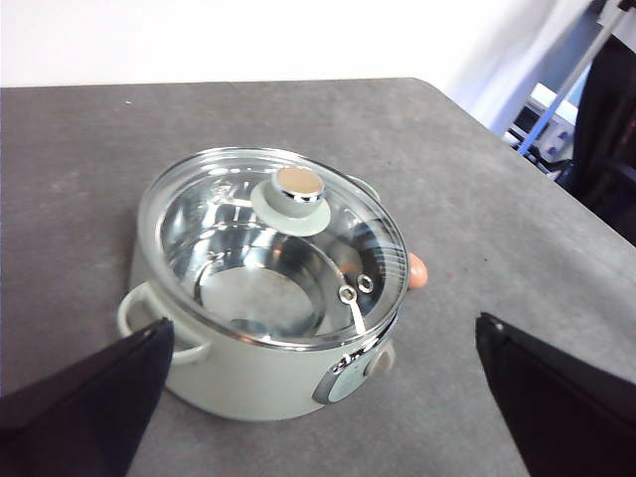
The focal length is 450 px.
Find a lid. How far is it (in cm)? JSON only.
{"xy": [263, 240], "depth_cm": 50.2}
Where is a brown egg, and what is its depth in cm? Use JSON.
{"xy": [418, 278], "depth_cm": 58.1}
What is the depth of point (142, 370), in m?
0.11
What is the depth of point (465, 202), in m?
0.80
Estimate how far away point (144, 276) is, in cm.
34.1
